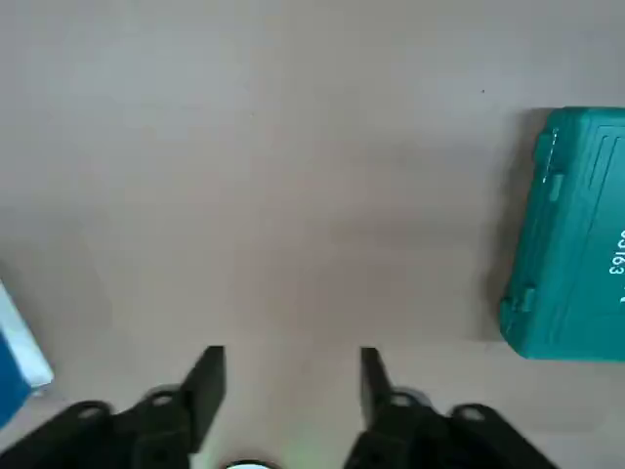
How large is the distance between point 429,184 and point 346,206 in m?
0.117

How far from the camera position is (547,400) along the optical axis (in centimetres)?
65.9

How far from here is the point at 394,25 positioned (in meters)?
0.455

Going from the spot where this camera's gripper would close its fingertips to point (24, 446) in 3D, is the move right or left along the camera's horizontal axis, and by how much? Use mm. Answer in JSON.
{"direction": "left", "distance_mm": 59}

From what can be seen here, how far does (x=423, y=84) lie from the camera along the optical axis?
0.478 meters

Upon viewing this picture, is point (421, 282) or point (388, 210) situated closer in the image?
point (388, 210)

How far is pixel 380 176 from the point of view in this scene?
51.3cm

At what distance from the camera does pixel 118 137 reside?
48.3 centimetres

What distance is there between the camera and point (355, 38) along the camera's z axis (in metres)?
0.458

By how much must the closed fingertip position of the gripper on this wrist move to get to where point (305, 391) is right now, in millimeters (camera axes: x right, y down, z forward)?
(-7, 201, 472)

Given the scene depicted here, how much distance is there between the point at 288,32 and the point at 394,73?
0.138 meters

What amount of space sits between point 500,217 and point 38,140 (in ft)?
2.060

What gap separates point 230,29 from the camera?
0.449 m

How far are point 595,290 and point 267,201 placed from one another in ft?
1.482

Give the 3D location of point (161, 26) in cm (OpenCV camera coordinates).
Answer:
(-18.1, -25.2, 44.5)

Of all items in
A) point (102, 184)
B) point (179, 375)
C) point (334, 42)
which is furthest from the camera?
point (179, 375)

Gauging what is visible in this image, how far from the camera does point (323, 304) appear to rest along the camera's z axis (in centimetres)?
57.4

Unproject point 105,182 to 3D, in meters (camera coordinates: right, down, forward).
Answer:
(-0.277, -0.077, 0.501)

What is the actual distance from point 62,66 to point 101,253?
0.794 ft

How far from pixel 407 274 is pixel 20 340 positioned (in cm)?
58.4

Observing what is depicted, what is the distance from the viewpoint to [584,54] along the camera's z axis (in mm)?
475

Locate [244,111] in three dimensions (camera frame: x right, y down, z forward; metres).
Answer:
(-0.088, -0.163, 0.480)

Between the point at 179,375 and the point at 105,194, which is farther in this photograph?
the point at 179,375

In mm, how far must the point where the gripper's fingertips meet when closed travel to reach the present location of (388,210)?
400

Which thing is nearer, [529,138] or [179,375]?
[529,138]

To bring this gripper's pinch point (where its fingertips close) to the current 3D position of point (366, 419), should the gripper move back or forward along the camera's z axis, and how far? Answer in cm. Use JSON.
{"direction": "back", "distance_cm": 3.2}

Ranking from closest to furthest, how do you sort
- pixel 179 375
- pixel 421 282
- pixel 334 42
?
pixel 334 42
pixel 421 282
pixel 179 375
